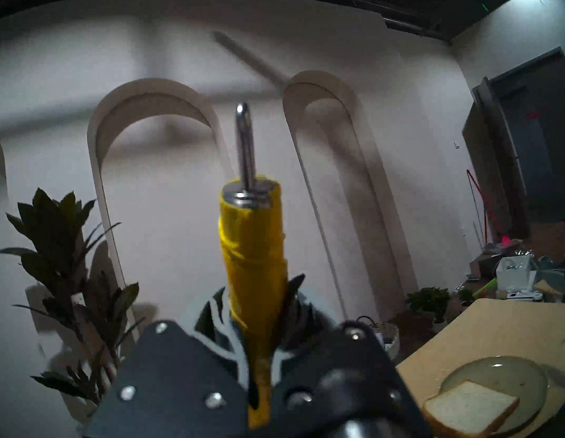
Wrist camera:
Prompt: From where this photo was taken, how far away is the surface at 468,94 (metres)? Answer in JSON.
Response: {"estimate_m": 3.48}

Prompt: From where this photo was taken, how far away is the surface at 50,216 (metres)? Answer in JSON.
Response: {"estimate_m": 0.91}

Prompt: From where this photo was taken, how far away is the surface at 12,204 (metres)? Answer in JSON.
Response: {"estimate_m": 1.04}

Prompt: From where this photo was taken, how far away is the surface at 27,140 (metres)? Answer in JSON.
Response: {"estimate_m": 1.10}

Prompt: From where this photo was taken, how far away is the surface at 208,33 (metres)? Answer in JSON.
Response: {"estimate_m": 1.63}

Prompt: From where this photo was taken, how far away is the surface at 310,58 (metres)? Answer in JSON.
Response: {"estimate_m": 1.98}

